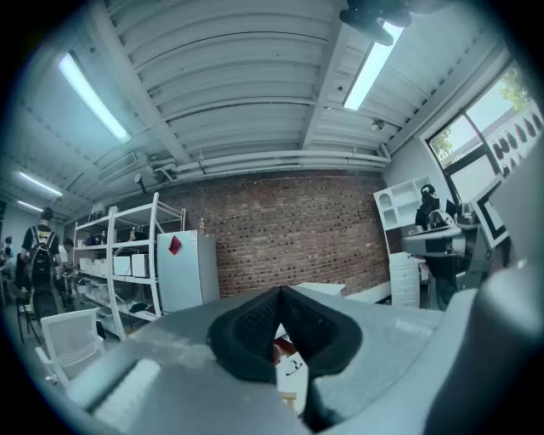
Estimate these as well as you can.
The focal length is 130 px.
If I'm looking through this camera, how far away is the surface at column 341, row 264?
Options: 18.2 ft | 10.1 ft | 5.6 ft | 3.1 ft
5.6 ft
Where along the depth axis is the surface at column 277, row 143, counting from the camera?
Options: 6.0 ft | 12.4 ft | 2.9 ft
6.0 ft
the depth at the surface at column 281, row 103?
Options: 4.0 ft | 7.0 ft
4.0 ft
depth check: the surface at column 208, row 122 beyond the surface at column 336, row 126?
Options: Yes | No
No
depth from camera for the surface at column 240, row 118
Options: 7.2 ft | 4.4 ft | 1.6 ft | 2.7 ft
4.4 ft
